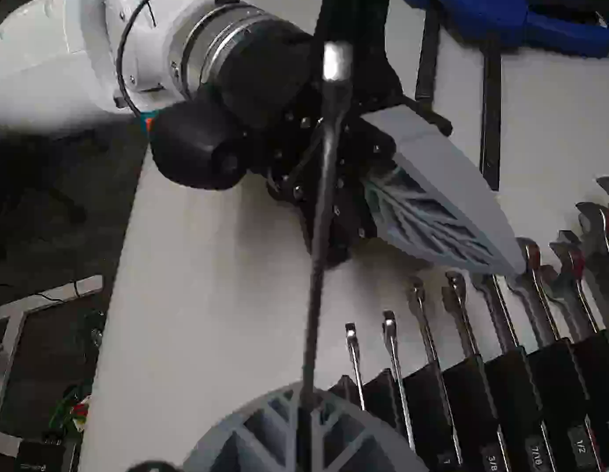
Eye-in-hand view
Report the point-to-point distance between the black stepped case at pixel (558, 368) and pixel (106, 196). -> 179.4 cm
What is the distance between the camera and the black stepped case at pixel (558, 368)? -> 16.6 cm
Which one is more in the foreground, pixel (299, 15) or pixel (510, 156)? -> Pixel (510, 156)
